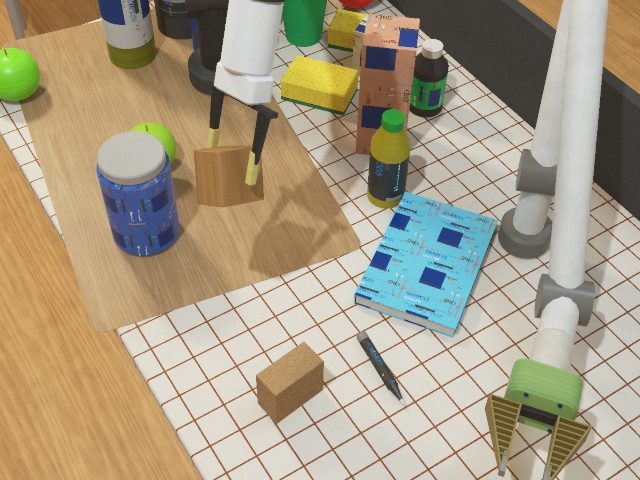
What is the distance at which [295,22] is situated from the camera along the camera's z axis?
1429 millimetres

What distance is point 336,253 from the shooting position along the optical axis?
1186mm

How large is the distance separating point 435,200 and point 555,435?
458 mm

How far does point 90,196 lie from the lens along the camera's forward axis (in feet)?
4.09

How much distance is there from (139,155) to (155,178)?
35 mm

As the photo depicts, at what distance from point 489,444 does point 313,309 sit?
0.893 ft

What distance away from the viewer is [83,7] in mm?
3039

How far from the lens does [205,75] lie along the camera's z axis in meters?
1.36

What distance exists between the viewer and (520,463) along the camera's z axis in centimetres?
99.6

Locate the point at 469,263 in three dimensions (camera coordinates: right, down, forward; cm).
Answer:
(19.3, 3.0, 115.6)

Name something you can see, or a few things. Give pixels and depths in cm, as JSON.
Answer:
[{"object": "box", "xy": [290, 382], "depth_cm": 98.5}, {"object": "block", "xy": [226, 176], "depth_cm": 93.7}]

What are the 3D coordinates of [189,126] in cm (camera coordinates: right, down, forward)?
(-19.6, -17.0, 134.1)

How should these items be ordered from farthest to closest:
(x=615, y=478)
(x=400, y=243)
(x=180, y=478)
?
1. (x=180, y=478)
2. (x=400, y=243)
3. (x=615, y=478)

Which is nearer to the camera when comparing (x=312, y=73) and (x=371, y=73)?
(x=371, y=73)

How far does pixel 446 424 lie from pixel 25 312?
1479mm

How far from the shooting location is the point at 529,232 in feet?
3.82

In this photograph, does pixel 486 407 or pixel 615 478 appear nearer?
pixel 486 407

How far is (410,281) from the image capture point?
3.724 ft
